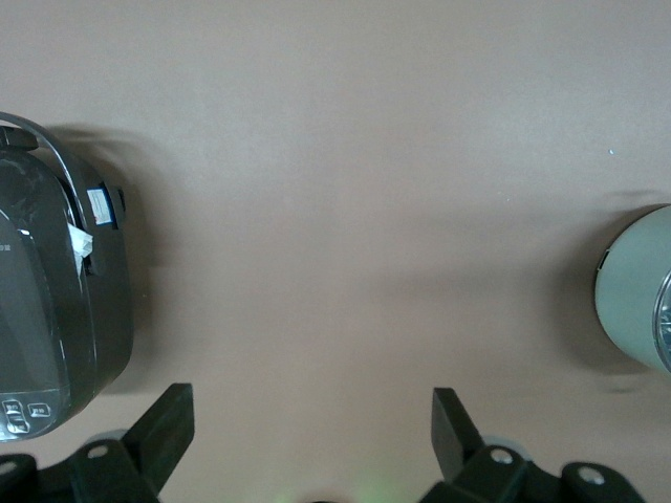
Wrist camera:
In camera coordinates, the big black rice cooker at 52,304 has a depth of 44.2 centimeters.
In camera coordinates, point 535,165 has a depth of 58.9 centimeters.
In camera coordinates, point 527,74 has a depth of 56.7 centimeters.
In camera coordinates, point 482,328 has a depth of 63.6 centimeters.
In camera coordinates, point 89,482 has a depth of 9.2 centimeters.
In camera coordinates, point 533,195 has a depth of 59.7 centimeters.
